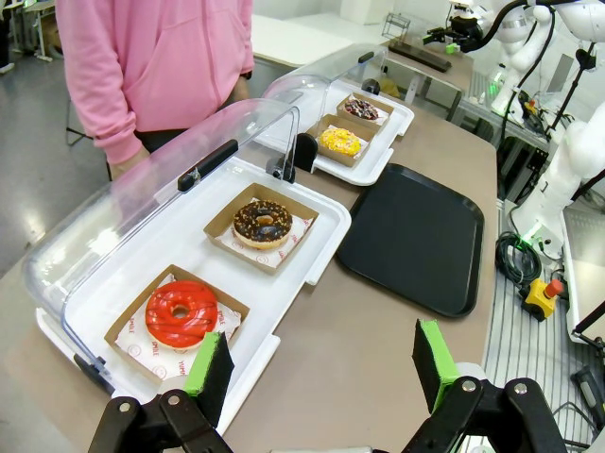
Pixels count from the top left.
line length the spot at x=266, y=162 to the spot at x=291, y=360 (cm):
36.9
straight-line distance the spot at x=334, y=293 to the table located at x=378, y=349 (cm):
10.8
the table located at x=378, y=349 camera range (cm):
45.3
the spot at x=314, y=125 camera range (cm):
77.7
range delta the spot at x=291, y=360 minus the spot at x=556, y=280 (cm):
-25.0
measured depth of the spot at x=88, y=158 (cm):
187.6
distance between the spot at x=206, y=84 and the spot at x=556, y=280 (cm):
92.4
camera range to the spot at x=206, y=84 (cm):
64.4
